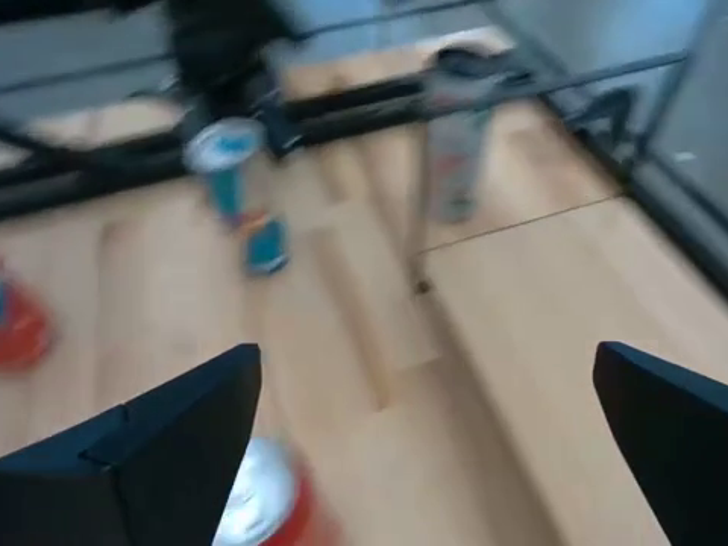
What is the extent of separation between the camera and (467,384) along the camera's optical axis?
383 millimetres

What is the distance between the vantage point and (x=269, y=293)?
0.454m

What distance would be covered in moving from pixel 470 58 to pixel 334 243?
0.208 meters

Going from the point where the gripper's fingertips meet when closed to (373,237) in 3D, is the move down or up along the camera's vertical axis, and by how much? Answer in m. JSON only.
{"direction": "up", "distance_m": 0.054}

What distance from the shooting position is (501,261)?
0.400m

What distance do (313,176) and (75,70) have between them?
8.244 ft

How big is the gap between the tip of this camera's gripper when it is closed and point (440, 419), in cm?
27.8

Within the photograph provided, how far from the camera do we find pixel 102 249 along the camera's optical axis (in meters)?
0.503

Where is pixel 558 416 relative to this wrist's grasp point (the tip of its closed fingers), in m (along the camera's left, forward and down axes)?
(-0.112, 0.207, 0.075)

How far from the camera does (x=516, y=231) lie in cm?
41.9

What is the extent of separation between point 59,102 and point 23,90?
24.6cm

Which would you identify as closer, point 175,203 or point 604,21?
point 175,203

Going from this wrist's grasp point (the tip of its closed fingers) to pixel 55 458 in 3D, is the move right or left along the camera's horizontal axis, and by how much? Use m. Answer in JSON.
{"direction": "left", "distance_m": 0.053}

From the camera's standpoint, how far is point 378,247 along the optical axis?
0.479 m

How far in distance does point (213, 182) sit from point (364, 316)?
0.542 ft

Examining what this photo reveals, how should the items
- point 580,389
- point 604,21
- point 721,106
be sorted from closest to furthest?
1. point 580,389
2. point 721,106
3. point 604,21

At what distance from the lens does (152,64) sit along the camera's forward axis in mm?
2472

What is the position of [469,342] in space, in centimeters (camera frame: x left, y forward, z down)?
(-7.8, 35.6, 5.1)

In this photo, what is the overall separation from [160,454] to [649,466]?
3.23 inches

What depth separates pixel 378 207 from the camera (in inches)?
20.28

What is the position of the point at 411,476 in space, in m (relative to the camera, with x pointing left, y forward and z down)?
(-0.034, 0.343, 0.144)

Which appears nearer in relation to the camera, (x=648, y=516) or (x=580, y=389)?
(x=648, y=516)

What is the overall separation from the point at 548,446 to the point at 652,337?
120mm

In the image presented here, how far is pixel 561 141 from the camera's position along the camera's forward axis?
56.2 cm

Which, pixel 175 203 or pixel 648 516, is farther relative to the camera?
pixel 175 203

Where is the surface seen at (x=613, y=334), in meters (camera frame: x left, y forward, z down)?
(-0.183, 0.349, 0.045)

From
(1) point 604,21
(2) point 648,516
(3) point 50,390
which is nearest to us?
(2) point 648,516
